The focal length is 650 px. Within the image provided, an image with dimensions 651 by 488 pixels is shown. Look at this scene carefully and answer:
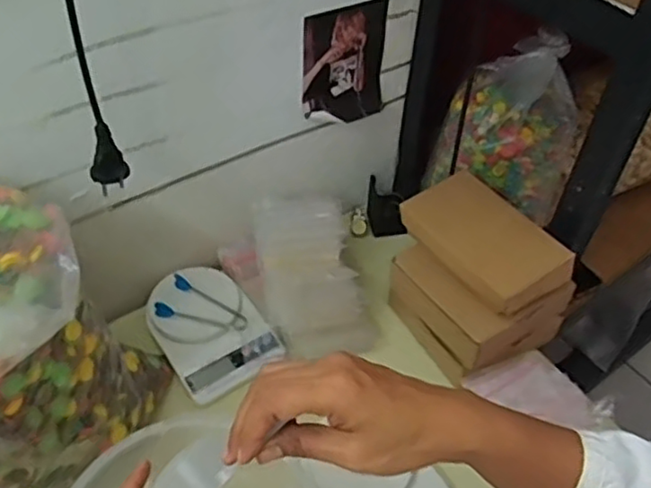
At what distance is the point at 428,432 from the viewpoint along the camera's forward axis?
1.210ft

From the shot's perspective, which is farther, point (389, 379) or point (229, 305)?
point (229, 305)

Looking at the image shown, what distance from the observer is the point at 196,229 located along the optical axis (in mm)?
898

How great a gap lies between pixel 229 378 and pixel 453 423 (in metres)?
0.463

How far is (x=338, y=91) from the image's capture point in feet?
2.681

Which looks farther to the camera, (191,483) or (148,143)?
(148,143)

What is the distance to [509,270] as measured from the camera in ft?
2.398

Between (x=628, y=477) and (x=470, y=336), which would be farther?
(x=470, y=336)

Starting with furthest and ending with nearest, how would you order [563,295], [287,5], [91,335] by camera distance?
[563,295]
[287,5]
[91,335]

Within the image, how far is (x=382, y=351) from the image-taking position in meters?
0.819

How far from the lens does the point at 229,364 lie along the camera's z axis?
2.639ft

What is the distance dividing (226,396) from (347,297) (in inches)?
7.44

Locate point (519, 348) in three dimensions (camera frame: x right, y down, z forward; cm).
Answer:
(24.1, 13.0, 80.7)

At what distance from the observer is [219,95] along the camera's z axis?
2.396ft

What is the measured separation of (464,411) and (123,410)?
1.298ft

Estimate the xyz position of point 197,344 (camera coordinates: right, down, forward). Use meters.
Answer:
(-0.160, 0.126, 0.807)

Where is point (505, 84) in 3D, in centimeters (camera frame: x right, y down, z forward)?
(23.9, -21.1, 85.8)

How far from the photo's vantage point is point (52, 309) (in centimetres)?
47.1

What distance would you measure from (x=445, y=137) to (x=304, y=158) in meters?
0.199

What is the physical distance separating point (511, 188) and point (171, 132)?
17.49 inches

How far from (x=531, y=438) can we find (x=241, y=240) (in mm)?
575

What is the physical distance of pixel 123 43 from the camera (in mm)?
625

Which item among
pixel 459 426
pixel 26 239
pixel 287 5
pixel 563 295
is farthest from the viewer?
pixel 563 295
